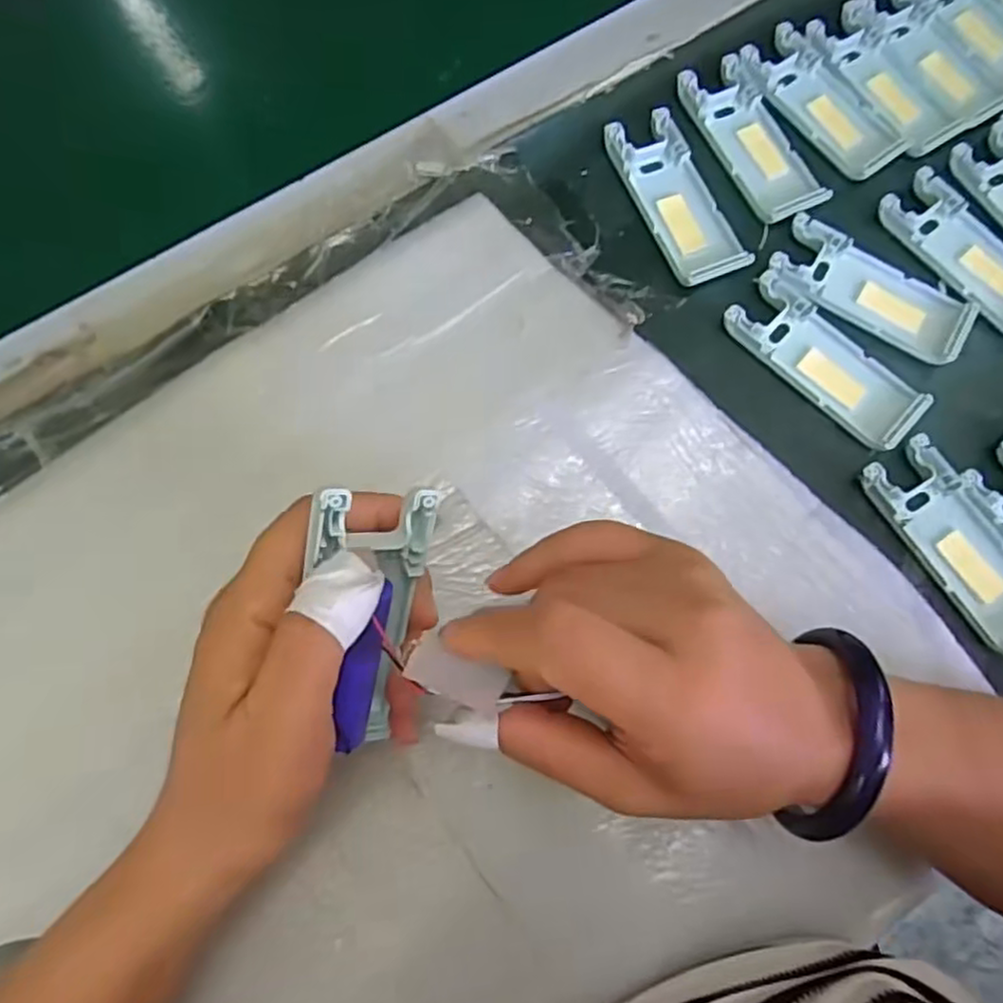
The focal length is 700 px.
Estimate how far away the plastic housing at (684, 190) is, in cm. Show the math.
Opposite edges: (617, 121), (711, 281)
Actual span ~ 10.0 cm
Apparent span = sqrt((711 - 617)**2 + (281 - 121)**2) = 186 px
Depth = focal length * actual span / apparent span = 700 * 10.0 / 186 = 37.6 cm
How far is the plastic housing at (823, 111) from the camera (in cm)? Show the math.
Opposite edges: (745, 47), (869, 177)
Actual span ~ 10.3 cm
Apparent span = sqrt((869 - 745)**2 + (177 - 47)**2) = 180 px
Depth = focal length * actual span / apparent span = 700 * 10.3 / 180 = 40.1 cm
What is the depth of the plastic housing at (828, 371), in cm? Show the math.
Opposite edges: (731, 306), (901, 442)
Actual span ~ 11.1 cm
Apparent span = sqrt((901 - 731)**2 + (442 - 306)**2) = 218 px
Depth = focal length * actual span / apparent span = 700 * 11.1 / 218 = 35.6 cm
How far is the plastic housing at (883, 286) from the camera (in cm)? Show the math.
Opposite edges: (773, 255), (958, 357)
Actual span ~ 11.2 cm
Apparent span = sqrt((958 - 773)**2 + (357 - 255)**2) = 211 px
Depth = focal length * actual span / apparent span = 700 * 11.2 / 211 = 37.2 cm
